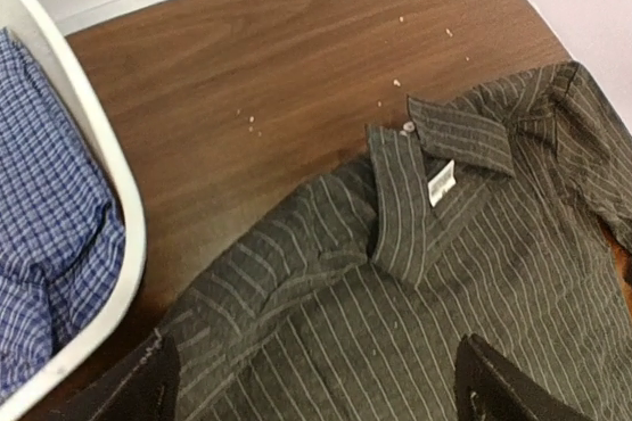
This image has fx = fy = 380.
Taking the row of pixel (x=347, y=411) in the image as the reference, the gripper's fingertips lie above it.
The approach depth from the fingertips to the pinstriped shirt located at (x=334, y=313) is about 116 mm.
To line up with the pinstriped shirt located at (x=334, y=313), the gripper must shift right.
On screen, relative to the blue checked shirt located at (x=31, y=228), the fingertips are lower.
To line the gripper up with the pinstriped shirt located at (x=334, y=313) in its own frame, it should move 12 mm right and 107 mm down.
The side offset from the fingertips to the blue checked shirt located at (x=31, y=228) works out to 150 mm left.
